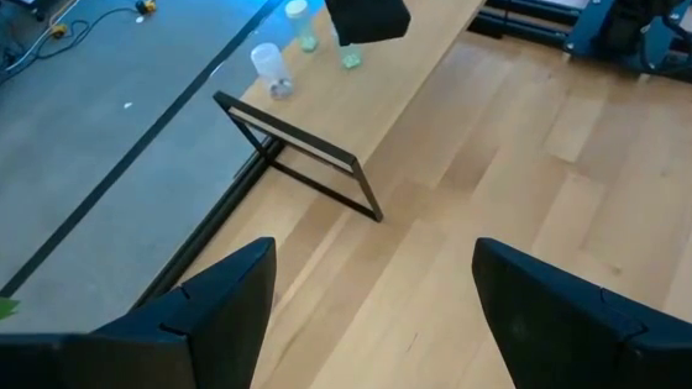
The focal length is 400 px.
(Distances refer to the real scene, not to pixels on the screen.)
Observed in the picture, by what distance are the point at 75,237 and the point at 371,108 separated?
5.727 feet

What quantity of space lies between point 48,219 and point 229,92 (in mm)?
1006

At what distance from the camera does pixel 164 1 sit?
241.0 cm

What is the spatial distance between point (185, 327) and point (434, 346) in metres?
0.447

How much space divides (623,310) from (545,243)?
47.2 centimetres

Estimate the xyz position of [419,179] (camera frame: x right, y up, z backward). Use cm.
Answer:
(10.3, 2.1, -56.6)

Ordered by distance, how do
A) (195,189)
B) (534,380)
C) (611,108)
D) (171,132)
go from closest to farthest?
(534,380), (611,108), (195,189), (171,132)

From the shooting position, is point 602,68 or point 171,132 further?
point 171,132

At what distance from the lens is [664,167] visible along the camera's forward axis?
1.670 ft

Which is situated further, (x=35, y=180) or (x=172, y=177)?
(x=35, y=180)

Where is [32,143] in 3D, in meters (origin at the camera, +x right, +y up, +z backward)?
(-1.639, 0.265, -2.030)

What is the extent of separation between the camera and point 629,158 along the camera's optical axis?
1.714ft

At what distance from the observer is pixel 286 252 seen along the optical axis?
0.552 metres

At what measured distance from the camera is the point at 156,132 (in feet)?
6.208

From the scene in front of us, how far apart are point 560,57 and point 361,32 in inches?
16.89

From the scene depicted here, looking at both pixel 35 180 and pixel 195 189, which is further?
pixel 35 180

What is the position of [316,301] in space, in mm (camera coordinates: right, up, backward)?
(-38, -137, -511)

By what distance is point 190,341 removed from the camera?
0.062 meters

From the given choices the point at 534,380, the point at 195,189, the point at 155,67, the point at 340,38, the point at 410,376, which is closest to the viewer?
the point at 534,380

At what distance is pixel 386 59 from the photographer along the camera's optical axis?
0.486 m

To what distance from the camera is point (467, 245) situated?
510 mm

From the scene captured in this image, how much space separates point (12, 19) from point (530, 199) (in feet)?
11.443

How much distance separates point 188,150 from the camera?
1803mm
